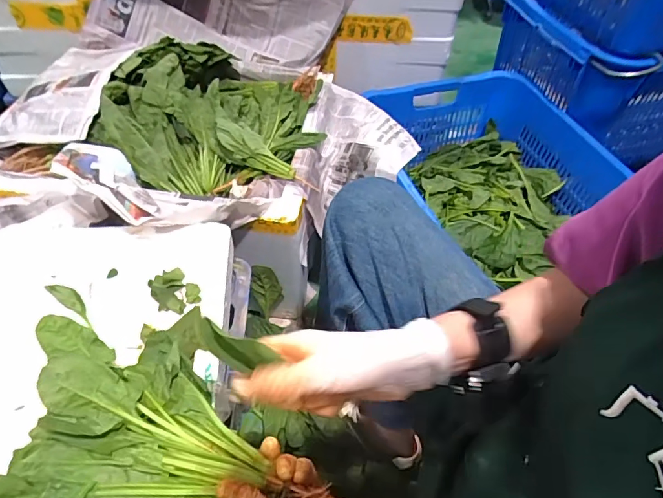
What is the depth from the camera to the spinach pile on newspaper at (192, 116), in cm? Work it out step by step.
Opposite edges: (87, 136), (324, 136)
Physical size parallel to the image plane ≈ 44.8 cm
Apparent size = 324 - 87 = 237 px
Focal length ≈ 430 px
Depth = focal length · physical size / apparent size = 430 · 44.8 / 237 = 81.3 cm
